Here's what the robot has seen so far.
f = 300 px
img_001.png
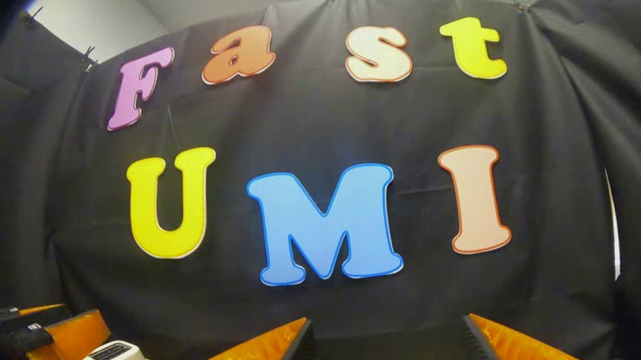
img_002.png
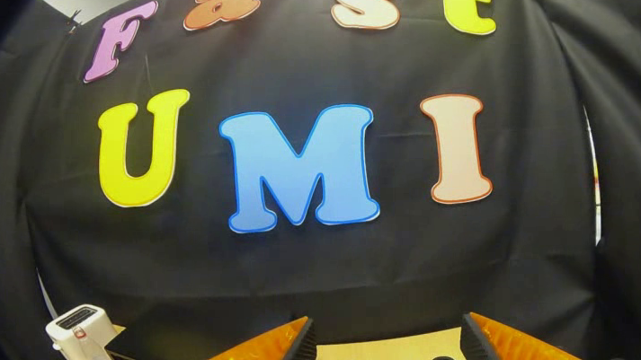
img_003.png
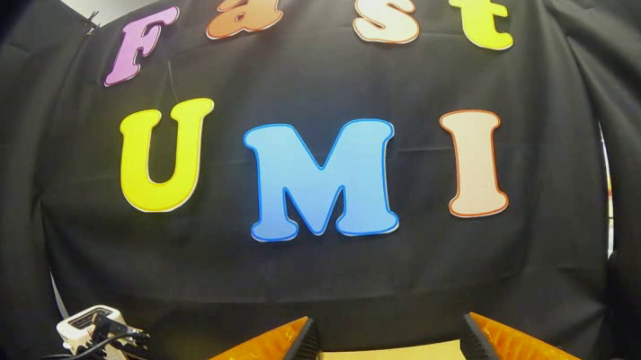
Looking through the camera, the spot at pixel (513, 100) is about 63.5 cm away.
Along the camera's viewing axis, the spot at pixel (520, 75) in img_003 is 63.4 cm out.
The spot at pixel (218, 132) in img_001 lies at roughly 73.7 cm from the camera.
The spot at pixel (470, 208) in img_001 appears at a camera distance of 63.7 cm.
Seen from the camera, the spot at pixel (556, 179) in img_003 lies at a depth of 58.0 cm.
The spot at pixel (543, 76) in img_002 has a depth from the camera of 59.3 cm.
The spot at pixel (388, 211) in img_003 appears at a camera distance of 64.4 cm.
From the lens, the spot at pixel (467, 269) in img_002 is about 62.1 cm away.
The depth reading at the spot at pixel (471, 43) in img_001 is 71.8 cm.
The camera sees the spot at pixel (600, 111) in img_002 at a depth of 46.3 cm.
